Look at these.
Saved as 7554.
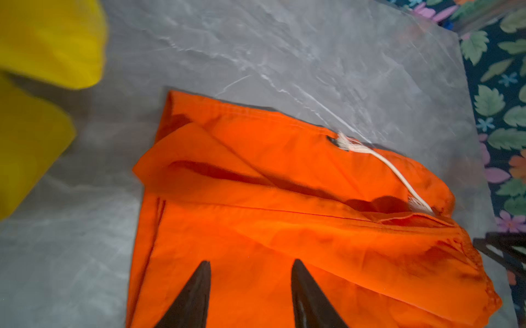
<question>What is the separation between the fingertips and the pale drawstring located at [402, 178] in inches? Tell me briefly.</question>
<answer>Approximately 11.7 inches.</answer>
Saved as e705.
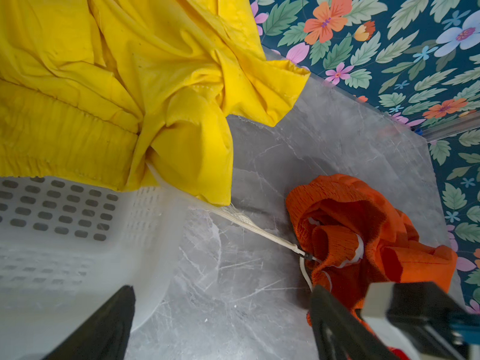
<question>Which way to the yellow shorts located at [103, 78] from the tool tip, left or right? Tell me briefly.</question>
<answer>The yellow shorts located at [103, 78]? left.</answer>
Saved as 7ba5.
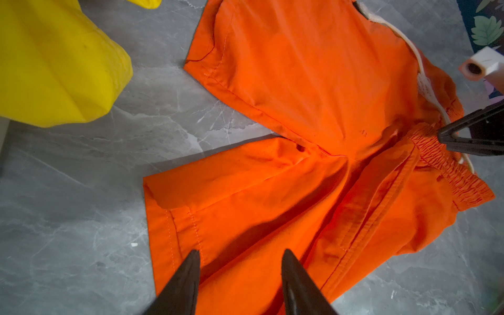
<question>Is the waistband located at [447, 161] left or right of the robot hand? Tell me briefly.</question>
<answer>Going by the photo, right.</answer>
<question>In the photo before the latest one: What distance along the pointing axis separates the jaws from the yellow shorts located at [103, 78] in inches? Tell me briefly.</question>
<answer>The yellow shorts located at [103, 78] is 5.1 inches ahead.</answer>
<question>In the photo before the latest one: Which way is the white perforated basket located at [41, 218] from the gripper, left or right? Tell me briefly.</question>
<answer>I'm going with left.</answer>
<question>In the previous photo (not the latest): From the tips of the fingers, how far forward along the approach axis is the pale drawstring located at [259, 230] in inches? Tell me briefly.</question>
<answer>Close to 6.2 inches.</answer>
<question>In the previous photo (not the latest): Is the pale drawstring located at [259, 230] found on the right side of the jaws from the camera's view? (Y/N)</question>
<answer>Y</answer>
